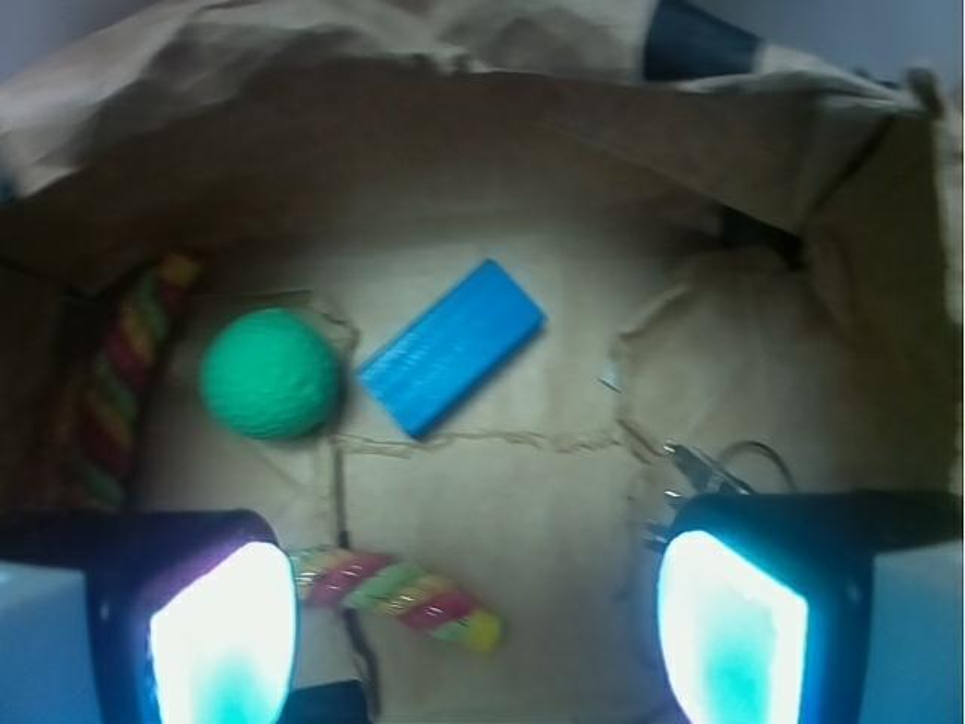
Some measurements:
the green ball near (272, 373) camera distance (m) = 0.143
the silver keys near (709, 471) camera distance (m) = 0.174
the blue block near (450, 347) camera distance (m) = 0.169
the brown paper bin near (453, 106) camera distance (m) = 0.139
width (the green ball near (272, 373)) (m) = 0.043
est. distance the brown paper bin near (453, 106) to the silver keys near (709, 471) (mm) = 147
